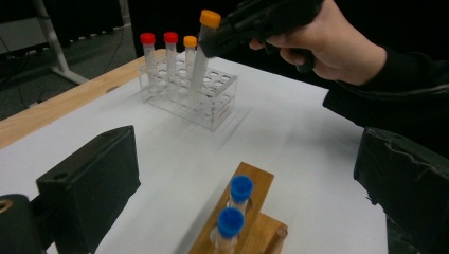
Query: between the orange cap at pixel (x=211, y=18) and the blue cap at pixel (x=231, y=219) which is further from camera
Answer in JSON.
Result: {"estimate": "orange cap"}
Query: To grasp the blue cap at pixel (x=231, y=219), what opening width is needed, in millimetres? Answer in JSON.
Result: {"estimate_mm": 16}
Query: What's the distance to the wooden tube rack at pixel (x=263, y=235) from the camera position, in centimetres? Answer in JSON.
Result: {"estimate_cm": 24.6}
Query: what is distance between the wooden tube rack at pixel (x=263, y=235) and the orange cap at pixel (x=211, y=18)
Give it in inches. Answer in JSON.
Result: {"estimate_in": 9.3}
